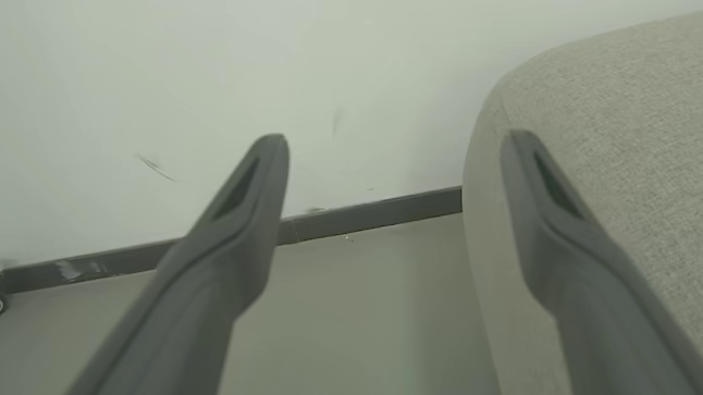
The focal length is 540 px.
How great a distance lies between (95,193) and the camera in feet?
2.649

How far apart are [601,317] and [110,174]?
812 mm

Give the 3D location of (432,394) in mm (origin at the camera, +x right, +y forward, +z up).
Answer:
(91, 605, -218)

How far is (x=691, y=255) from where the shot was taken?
0.225m

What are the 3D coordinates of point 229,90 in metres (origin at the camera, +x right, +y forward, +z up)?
(-0.160, 0.710, 0.141)

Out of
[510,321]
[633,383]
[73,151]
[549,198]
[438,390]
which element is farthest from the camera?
[73,151]

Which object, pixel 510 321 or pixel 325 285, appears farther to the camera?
pixel 325 285

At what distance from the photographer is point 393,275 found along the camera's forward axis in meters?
0.759

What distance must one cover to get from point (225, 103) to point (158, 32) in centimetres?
12.0

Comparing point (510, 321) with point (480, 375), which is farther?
point (480, 375)

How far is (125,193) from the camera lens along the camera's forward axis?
80.8 centimetres

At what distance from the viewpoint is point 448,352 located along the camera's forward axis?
0.644 metres

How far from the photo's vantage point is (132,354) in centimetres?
7.0

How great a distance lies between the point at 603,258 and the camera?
0.079 m

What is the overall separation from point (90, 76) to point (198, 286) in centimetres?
71.5

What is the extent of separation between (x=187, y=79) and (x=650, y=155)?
57.8 cm

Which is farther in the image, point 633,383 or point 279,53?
point 279,53

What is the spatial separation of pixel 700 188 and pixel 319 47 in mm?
508

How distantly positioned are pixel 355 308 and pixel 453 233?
0.610 ft

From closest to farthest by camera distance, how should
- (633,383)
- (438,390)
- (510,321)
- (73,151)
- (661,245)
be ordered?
(633,383) → (661,245) → (510,321) → (438,390) → (73,151)

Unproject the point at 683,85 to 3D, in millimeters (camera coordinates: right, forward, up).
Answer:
(195, 307, 66)

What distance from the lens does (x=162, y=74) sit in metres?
0.698

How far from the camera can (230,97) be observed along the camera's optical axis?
2.349 feet
